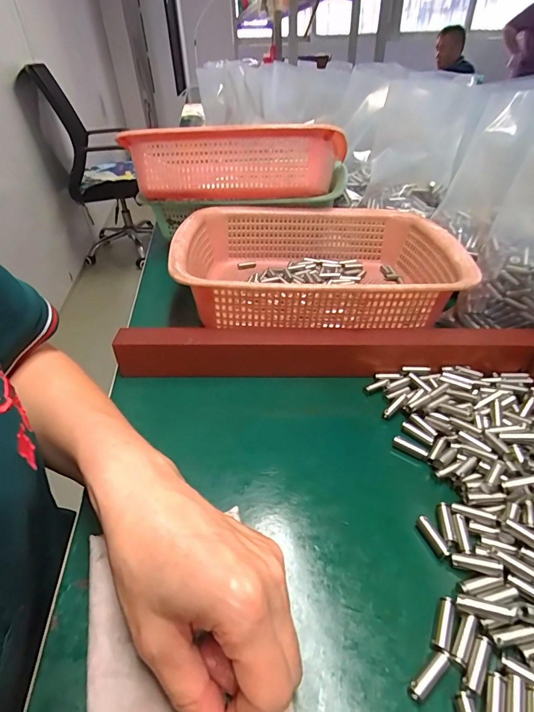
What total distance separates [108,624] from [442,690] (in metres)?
0.16

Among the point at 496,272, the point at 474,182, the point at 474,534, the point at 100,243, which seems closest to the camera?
the point at 474,534

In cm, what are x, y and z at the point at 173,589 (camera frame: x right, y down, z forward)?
(-3.7, 9.3, 15.2)

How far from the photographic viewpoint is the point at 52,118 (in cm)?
200.9

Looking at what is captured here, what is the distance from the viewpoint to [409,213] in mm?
494

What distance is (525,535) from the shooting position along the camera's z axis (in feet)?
0.70

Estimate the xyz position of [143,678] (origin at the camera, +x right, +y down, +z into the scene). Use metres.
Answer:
(-0.056, 0.147, 0.174)

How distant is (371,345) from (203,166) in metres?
0.31

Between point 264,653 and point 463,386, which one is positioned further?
point 463,386

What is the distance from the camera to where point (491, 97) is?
465 millimetres

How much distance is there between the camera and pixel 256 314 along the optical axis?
1.186 ft

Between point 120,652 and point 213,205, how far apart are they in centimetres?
46.4

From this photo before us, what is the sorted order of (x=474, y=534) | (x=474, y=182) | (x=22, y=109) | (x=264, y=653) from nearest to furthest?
(x=264, y=653) < (x=474, y=534) < (x=474, y=182) < (x=22, y=109)

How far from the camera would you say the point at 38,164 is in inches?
73.43

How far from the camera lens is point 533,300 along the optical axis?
0.34 m

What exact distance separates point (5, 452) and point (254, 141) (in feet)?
1.41

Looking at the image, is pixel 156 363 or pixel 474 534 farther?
pixel 156 363

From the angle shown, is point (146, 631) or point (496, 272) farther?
point (496, 272)

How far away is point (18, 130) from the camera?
1.70m

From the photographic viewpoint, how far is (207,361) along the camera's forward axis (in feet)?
1.13

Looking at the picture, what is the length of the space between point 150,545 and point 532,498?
22.3 centimetres

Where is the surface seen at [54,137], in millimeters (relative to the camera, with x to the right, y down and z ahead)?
(-1135, -1165, 2045)

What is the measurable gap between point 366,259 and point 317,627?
442mm
